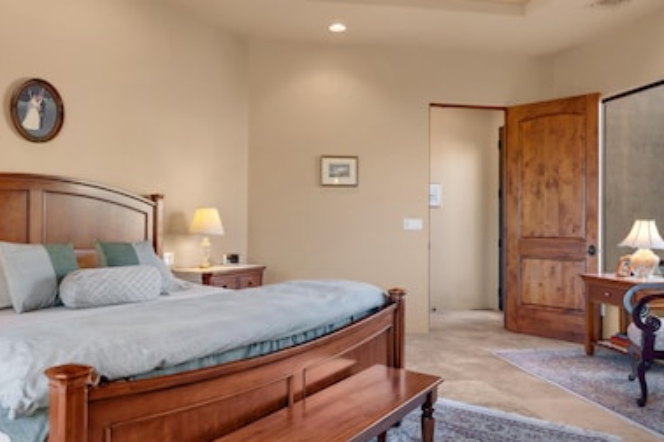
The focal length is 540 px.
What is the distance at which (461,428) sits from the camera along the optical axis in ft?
10.2

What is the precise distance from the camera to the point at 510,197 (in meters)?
5.91

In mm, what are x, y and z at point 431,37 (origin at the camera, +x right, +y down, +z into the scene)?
(986, -1844, 5397)

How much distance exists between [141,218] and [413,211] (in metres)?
2.80

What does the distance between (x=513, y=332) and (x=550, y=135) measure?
82.2 inches

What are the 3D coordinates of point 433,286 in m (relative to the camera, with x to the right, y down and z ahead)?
(1.32, 0.86, 7.19)

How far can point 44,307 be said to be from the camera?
284cm

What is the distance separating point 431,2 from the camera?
15.4 ft

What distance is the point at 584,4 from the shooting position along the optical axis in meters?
4.61

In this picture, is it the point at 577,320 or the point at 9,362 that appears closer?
the point at 9,362

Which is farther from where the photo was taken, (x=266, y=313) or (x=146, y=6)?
(x=146, y=6)

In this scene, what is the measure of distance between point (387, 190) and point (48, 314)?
12.1 feet

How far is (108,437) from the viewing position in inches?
59.9

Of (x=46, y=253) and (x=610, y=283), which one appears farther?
(x=610, y=283)

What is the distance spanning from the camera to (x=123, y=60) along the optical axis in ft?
13.5

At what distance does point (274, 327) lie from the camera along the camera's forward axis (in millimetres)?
2203

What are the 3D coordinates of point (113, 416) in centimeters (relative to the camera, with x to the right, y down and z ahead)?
(-63, 56, 153)

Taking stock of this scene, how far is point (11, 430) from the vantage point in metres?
1.44

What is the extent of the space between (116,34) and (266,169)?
6.14 feet

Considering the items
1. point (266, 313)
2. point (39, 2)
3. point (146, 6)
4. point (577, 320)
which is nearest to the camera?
point (266, 313)

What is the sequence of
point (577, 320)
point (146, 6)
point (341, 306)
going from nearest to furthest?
point (341, 306) < point (146, 6) < point (577, 320)

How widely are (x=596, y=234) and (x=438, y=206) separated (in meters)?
2.19

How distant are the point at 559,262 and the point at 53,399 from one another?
16.8 ft
